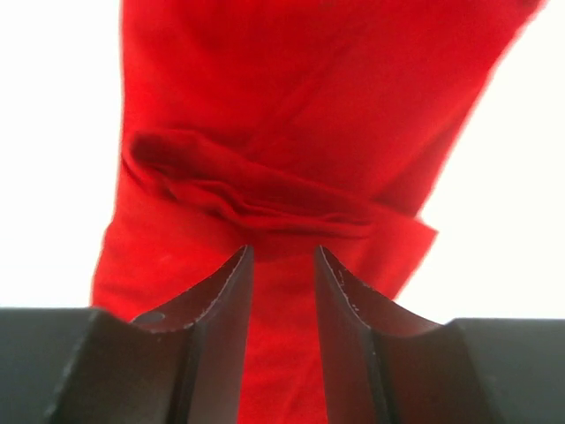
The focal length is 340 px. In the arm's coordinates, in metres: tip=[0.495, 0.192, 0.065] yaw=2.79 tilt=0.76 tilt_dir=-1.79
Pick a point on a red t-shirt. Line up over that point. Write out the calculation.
Red t-shirt: pixel (293, 125)
Where the gripper would land: (290, 234)
Gap right in the picture ~ 0.002 m
Gap up in the picture ~ 0.057 m
Picture right, in the arm's axes = (cos(yaw), sin(yaw)) = (cos(2.79), sin(2.79)) = (-0.939, 0.344)
Picture up, in the arm's axes = (-sin(yaw), cos(yaw)) = (-0.344, -0.939)
Move = gap right * picture right + gap up * picture up = 0.002 * (-0.939, 0.344) + 0.057 * (-0.344, -0.939) = (-0.021, -0.053) m
New position = tip + move = (0.495, 0.192) + (-0.021, -0.053) = (0.474, 0.139) m
Distance to move = sqrt((-0.021)**2 + (-0.053)**2) = 0.057 m
Lined up already (within 0.02 m)? 0.057 >= 0.02, so no
